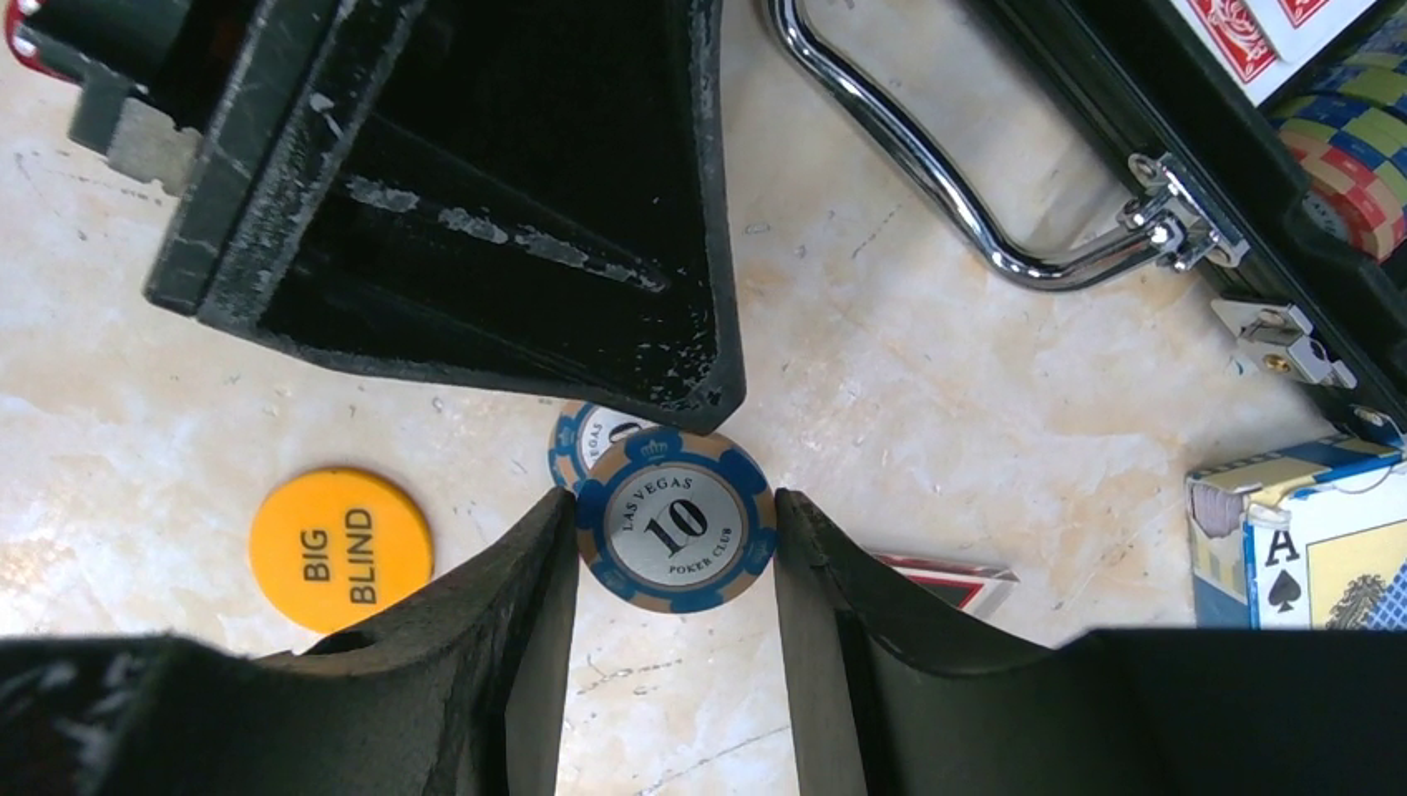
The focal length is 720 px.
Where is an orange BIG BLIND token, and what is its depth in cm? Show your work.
Location: (339, 538)
Edge pixels: (259, 584), (416, 506)
Apparent span = sqrt((416 - 259)**2 + (584 - 506)**2) = 175 px
Physical span ~ 5.0 cm
Depth = focal length * physical span / apparent span = 720 * 5.0 / 175 = 20.6 cm
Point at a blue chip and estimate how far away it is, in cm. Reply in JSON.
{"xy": [676, 509], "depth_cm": 14.0}
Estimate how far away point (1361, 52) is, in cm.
15.2
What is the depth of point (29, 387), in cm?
18.4
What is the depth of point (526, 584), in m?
0.097
